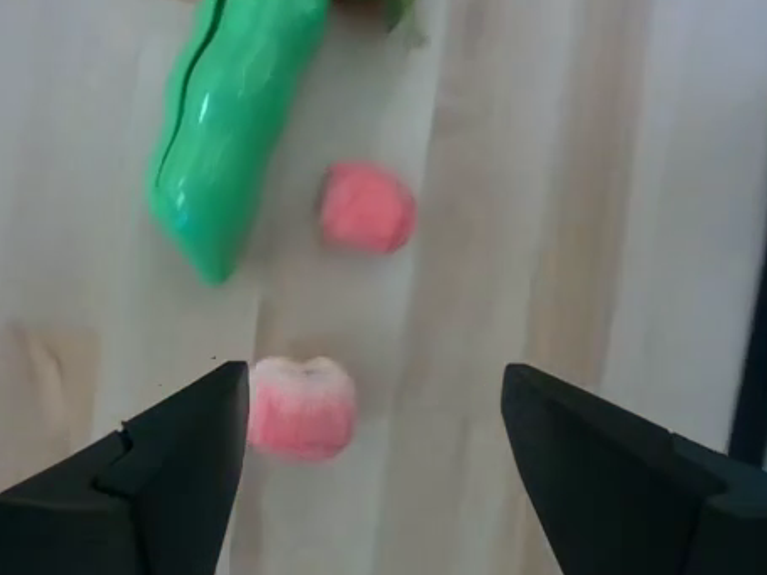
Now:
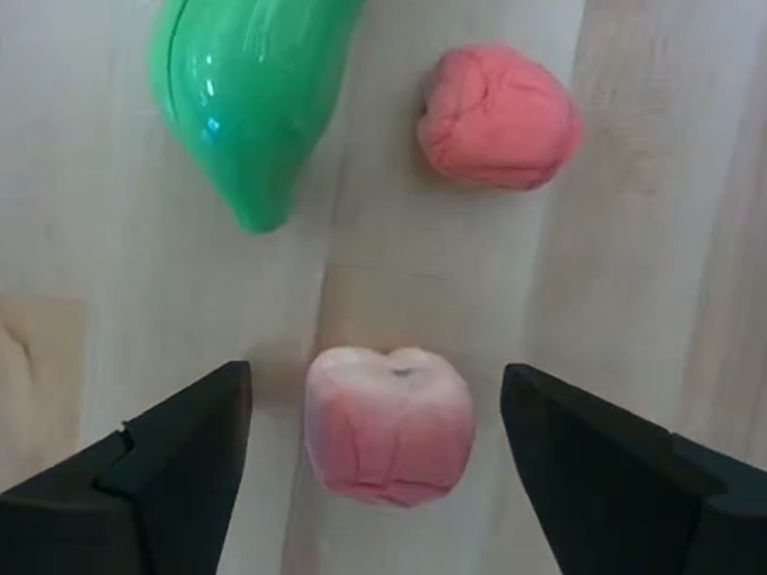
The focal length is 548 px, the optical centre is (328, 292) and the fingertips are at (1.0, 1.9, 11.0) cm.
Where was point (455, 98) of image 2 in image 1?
[336, 200]
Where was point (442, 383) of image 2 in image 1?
[334, 379]
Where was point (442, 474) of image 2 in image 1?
[336, 438]
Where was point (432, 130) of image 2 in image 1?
[325, 218]
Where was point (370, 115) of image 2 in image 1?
[287, 206]
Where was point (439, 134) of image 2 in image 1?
[329, 220]
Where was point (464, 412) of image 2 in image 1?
[349, 398]
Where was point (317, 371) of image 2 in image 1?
[255, 374]
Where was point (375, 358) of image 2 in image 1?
[293, 364]
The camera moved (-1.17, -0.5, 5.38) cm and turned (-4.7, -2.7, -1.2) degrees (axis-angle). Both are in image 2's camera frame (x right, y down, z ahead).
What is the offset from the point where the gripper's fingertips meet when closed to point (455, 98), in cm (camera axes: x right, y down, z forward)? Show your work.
Match in image 1: (336, 200)
Lens distortion: small
Without the rotation = (336, 200) rotated by (4.7, 2.7, 1.2) degrees = (365, 153)
Shift in x = 365 - 455 = -90 px
Pixels from centre = 365 - 328 = 37 px
Depth = (focal length · move right - pixels from centre · move ahead) / shift = (548 · (-1.17) - 37 · 5.38) / (-90) = (-641.16 - 199.06) / (-90) = -840.22 / (-90) = 9.3 cm
Right of the camera = (x - centre x) · depth / focal length = (455 - 328) · 9.3 / 548 = 2.2 cm
Down from the camera = (y - centre y) · depth / focal length = (98 - 292) · 9.3 / 548 = -3.3 cm
From the fingertips = (right, down, depth) - fingertips = (2.2, -3.3, 9.3) - (1.0, 1.9, 11.0) = (1.2, -5.2, -1.7) cm
Between the fingers? no
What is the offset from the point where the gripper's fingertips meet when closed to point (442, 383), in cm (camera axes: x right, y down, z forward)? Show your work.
Match in image 1: (334, 379)
Lens distortion: small
Without the rotation = (334, 379) rotated by (4.7, 2.7, 1.2) degrees = (358, 334)
Shift in x = 358 - 442 = -84 px
Pixels from centre = 358 - 328 = 30 px
Depth = (focal length · move right - pixels from centre · move ahead) / shift = (548 · (-1.17) - 30 · 5.38) / (-84) = (-641.16 - 161.4) / (-84) = -802.56 / (-84) = 9.6 cm
Right of the camera = (x - centre x) · depth / focal length = (442 - 328) · 9.6 / 548 = 2.0 cm
Down from the camera = (y - centre y) · depth / focal length = (383 - 292) · 9.6 / 548 = 1.6 cm
From the fingertips = (right, down, depth) - fingertips = (2.0, 1.6, 9.6) - (1.0, 1.9, 11.0) = (1.0, -0.3, -1.4) cm
Between the fingers? yes
